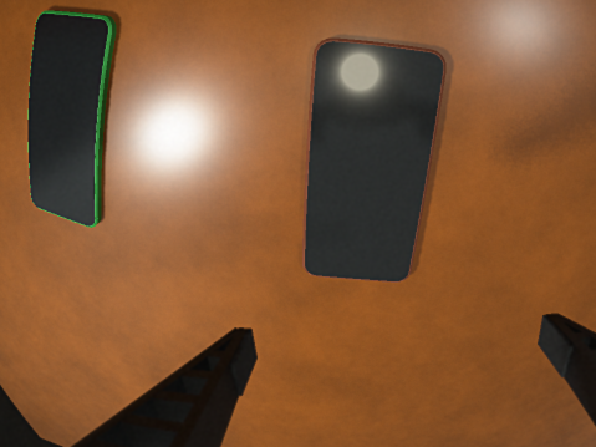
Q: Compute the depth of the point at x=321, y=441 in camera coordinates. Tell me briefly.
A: Depth: 363 mm.
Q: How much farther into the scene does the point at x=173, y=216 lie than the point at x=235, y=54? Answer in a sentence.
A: It's 54 mm farther away.
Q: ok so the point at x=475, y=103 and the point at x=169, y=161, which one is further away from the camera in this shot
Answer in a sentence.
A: I'd go with the point at x=169, y=161.
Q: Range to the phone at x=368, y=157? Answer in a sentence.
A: That's 214 mm.
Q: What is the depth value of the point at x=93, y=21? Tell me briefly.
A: Depth: 198 mm.
